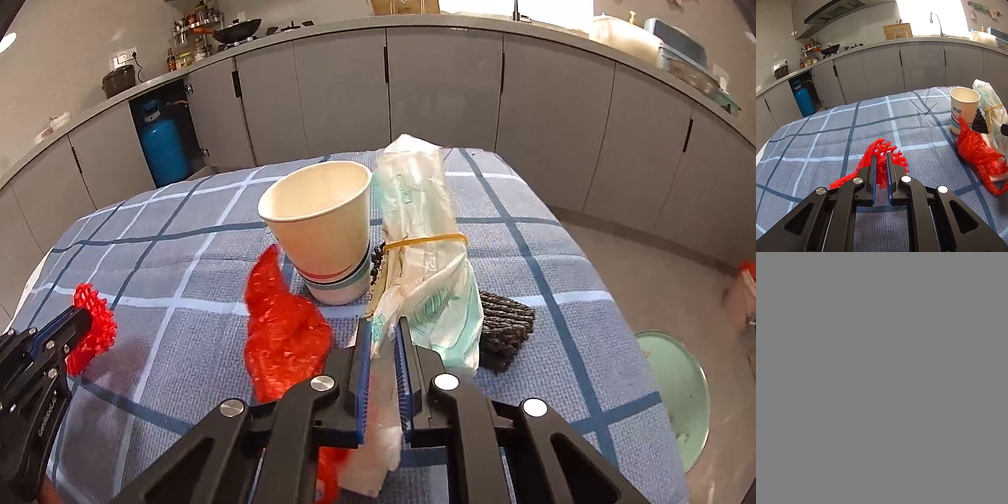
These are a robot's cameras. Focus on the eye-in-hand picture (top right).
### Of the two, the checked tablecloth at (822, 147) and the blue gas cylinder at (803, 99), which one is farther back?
The blue gas cylinder.

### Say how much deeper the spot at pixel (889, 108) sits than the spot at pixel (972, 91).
155 millimetres.

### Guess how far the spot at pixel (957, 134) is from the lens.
218 millimetres.

